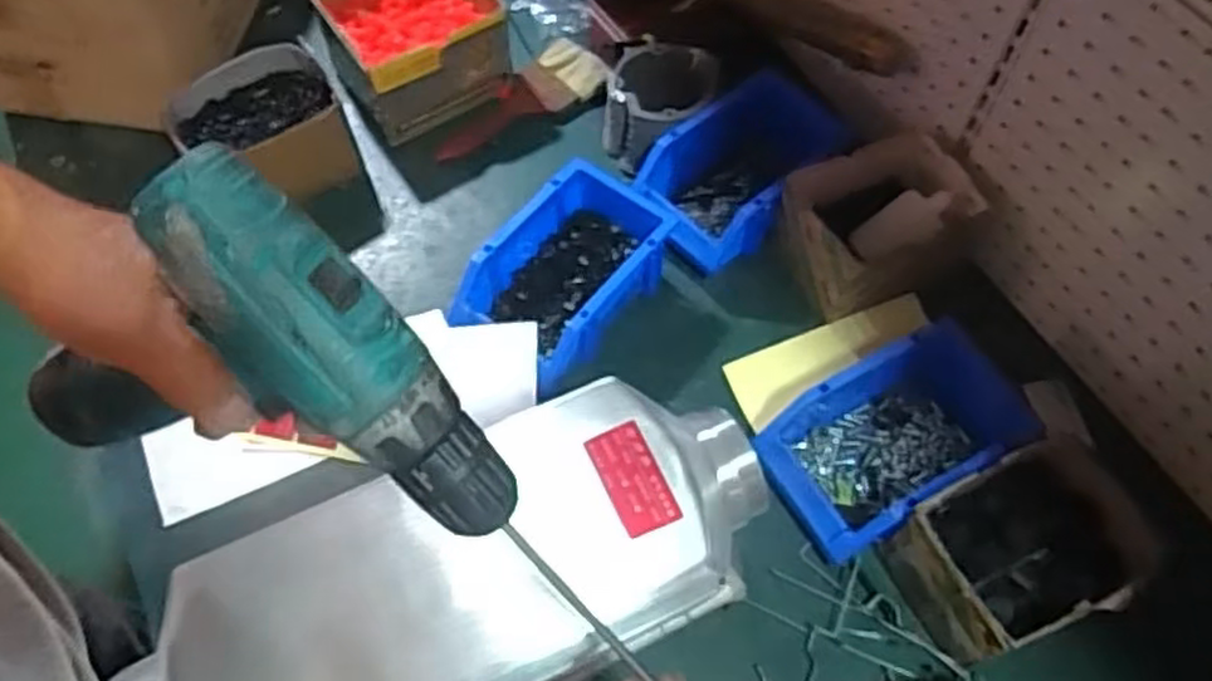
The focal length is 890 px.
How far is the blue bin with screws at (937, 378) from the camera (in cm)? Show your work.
Endpoints: (785, 505), (997, 369)
Real size ≈ 19.6 cm
Size in pixels = √((997 − 785)² + (505 − 369)²) = 252 px
Depth = focal length × real size / size in pixels = 890 × 19.6 / 252 = 69.2 cm
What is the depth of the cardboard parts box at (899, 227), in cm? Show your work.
Endpoints: (792, 262), (980, 192)
Real size ≈ 17.4 cm
Size in pixels = √((980 − 792)² + (262 − 192)²) = 201 px
Depth = focal length × real size / size in pixels = 890 × 17.4 / 201 = 77.0 cm
